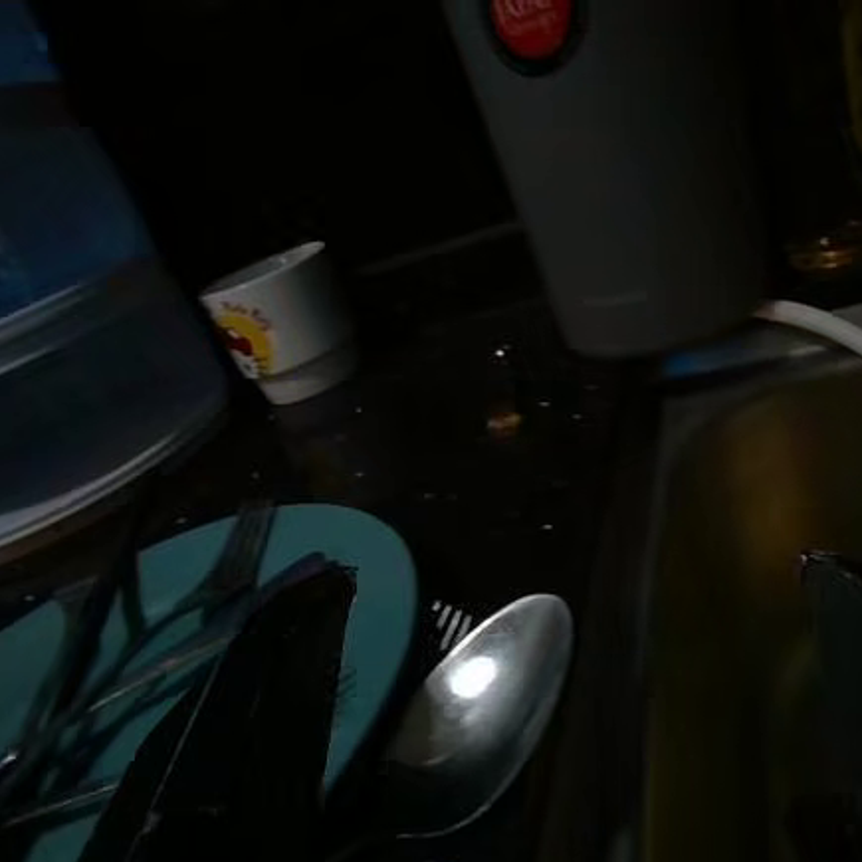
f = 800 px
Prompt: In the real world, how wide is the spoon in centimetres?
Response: 3.2 cm

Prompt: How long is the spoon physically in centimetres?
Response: 6.3 cm

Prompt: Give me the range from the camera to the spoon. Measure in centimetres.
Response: 18.8 cm

